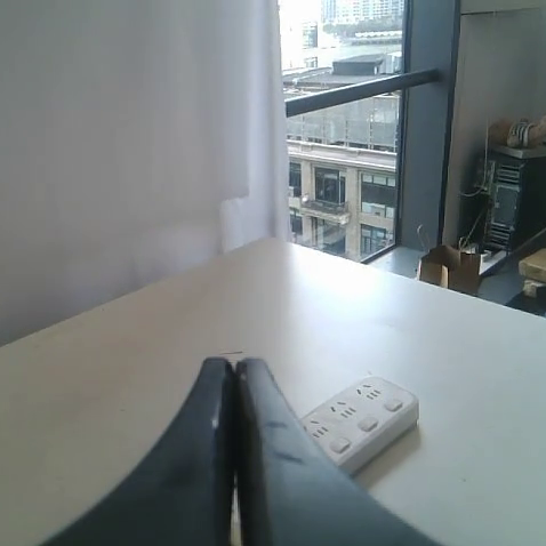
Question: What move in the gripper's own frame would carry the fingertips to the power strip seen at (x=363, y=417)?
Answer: right 12.7 centimetres, down 26.1 centimetres, forward 33.8 centimetres

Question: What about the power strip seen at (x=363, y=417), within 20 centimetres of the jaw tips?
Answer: no

